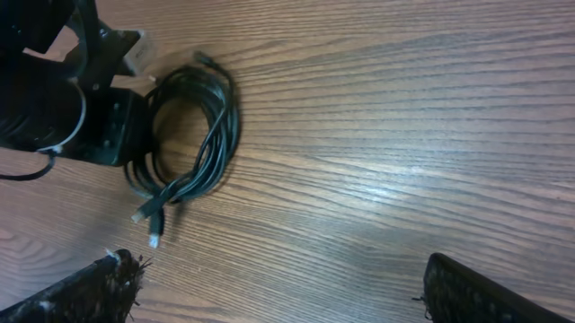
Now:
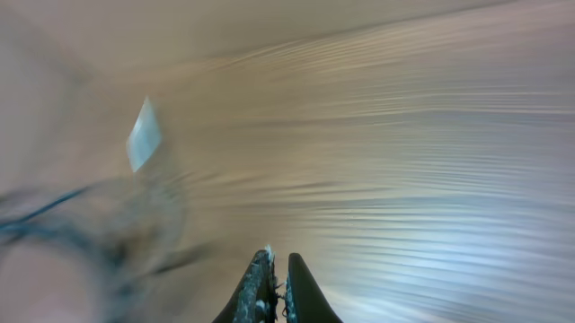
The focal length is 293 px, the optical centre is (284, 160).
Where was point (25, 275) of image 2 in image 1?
out of view
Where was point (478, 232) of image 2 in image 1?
[446, 75]
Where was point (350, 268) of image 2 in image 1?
[307, 131]
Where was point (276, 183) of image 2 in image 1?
[219, 50]
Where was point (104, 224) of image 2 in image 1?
hidden
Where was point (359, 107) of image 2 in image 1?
out of view
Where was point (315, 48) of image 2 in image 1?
out of view
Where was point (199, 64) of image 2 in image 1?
out of view
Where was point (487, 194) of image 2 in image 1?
[459, 31]
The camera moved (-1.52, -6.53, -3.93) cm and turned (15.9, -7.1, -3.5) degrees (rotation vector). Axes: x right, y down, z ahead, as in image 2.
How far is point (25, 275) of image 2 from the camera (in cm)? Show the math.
In image 1: out of view, so can't triangulate
Depth by eye ~ 59.1 cm
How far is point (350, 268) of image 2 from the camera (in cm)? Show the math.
In image 1: (307, 131)
Lens distortion: small
With the camera's turn undone = (307, 131) rotated by (-15.9, 7.1, 3.5) degrees = (344, 216)
Disparity in y = 216 - 268 = -52 px
Pixels from centre = 216 - 160 = 56 px
Depth = (focal length * move down - pixels from centre * move ahead) / disparity = (293 * (-6.53) - 56 * (-3.93)) / (-52) = (-1913.29 - (-220.08)) / (-52) = -1693.21 / (-52) = 32.6 cm
